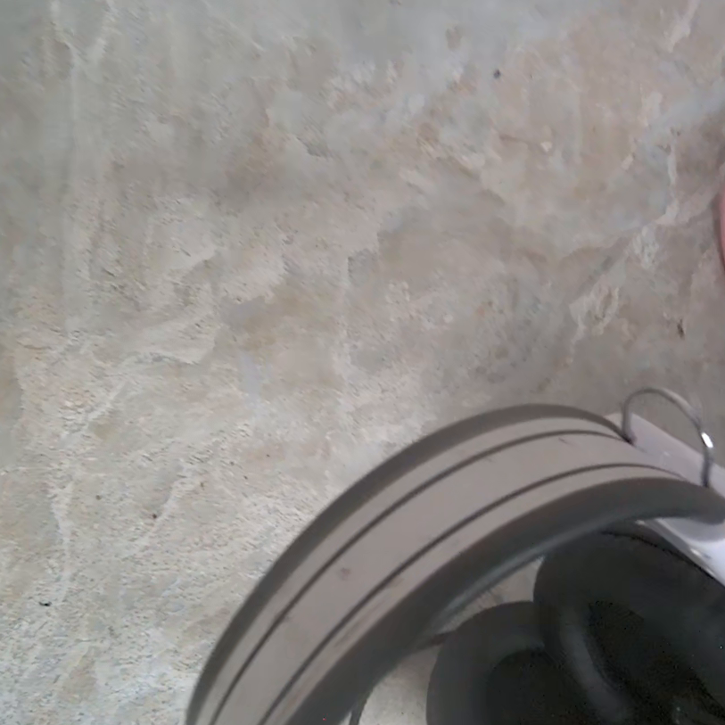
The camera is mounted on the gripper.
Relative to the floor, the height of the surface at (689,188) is 0 in.
